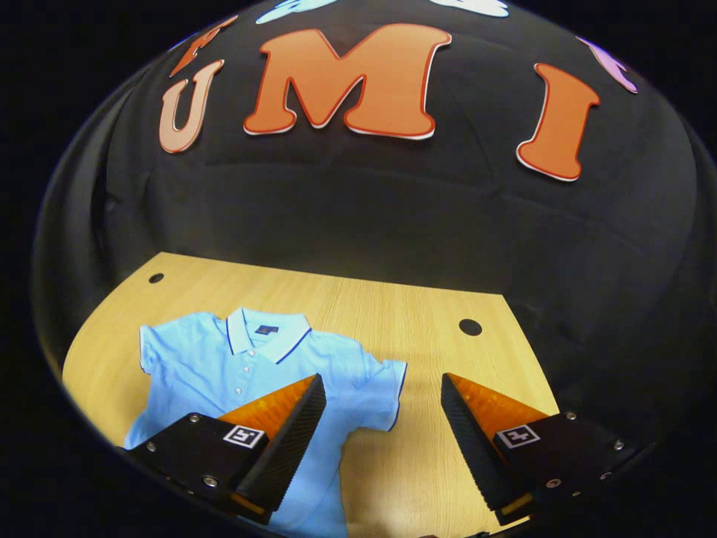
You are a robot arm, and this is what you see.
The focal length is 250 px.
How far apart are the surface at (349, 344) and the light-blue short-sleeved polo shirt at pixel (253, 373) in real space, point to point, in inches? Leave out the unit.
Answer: 6.6
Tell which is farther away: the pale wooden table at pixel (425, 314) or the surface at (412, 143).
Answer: pale wooden table at pixel (425, 314)
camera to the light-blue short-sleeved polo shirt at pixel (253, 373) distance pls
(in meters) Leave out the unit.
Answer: 0.312
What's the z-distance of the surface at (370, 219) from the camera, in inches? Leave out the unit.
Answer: 18.0
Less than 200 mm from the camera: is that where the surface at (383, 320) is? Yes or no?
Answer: No
